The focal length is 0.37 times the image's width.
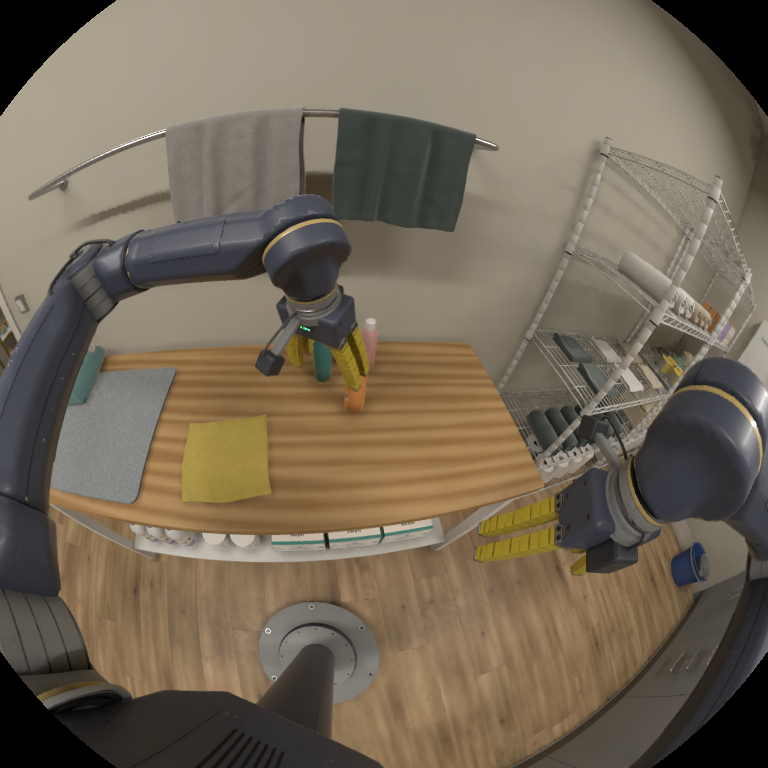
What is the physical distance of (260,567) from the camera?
1.076m

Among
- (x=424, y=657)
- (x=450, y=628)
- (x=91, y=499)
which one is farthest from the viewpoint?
(x=450, y=628)

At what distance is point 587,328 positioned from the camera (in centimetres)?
114.8

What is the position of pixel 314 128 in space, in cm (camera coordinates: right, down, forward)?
(-16.5, -60.7, 46.1)

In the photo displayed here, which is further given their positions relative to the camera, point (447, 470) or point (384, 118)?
point (447, 470)

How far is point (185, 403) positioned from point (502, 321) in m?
1.133

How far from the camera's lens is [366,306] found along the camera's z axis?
34.73 inches

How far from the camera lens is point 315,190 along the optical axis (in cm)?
58.5

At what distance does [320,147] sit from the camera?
0.502 meters

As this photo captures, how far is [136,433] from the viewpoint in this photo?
0.546 m

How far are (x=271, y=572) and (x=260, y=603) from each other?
17.5 centimetres

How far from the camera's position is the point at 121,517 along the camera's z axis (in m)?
0.398

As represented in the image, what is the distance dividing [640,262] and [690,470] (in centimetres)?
89.5

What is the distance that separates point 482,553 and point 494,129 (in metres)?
0.921

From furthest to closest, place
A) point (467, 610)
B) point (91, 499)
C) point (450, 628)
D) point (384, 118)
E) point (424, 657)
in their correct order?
point (467, 610), point (450, 628), point (424, 657), point (91, 499), point (384, 118)

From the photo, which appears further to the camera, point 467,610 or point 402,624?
point 467,610

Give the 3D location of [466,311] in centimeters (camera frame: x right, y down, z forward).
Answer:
(29.8, -26.2, 96.6)

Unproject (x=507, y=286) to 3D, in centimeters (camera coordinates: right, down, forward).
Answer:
(44.5, -35.1, 90.9)

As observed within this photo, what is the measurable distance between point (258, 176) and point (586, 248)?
1.074 meters

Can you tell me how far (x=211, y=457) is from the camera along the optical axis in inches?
22.26

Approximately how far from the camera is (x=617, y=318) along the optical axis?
1132 millimetres

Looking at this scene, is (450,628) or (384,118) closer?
(384,118)

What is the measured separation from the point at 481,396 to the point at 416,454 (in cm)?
31.4
